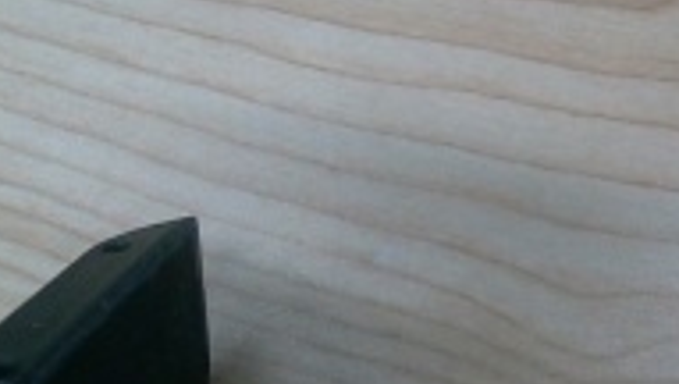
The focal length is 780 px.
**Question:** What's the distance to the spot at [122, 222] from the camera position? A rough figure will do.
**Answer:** 12 cm.

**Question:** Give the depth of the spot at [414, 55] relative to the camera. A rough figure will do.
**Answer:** 13 cm.

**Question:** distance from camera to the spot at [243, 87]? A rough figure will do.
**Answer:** 13 cm.

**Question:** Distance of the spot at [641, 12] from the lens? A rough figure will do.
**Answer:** 13 cm.

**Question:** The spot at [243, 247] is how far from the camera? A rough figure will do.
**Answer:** 11 cm.

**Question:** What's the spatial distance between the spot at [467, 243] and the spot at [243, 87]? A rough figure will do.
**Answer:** 5 cm.

